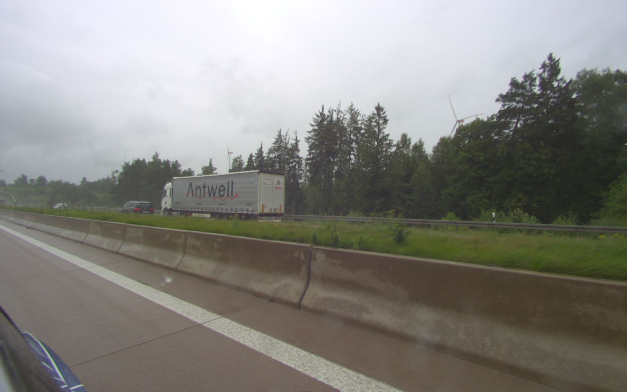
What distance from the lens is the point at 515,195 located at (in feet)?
137

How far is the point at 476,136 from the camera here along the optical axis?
5102 centimetres

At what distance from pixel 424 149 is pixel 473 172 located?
2288 centimetres

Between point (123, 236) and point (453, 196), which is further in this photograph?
point (453, 196)

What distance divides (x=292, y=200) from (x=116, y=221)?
13351 millimetres

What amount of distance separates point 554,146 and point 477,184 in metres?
10.4

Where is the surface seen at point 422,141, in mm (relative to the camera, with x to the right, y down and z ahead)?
(24382, -11102, 69918)

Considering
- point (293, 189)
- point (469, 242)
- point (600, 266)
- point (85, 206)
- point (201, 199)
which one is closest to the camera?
point (600, 266)

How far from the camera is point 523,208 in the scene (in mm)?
41112

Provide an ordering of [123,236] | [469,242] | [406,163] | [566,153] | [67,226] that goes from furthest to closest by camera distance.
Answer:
[406,163] → [566,153] → [67,226] → [123,236] → [469,242]

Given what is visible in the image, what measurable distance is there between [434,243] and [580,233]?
1.80 m

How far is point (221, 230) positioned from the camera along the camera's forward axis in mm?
7120

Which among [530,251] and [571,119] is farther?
[571,119]

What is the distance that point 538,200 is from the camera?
41.0 metres

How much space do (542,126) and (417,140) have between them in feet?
97.0

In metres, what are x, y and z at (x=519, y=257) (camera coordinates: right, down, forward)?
(1.97, 0.57, 3.06)

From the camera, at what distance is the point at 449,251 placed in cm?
370

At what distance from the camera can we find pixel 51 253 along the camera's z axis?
363 inches

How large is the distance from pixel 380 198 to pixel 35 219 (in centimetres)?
4430

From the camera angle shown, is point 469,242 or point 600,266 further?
point 469,242

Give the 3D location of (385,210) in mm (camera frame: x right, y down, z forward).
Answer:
(12775, 2473, 54397)

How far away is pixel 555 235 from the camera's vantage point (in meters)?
3.89

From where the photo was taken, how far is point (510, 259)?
10.2ft
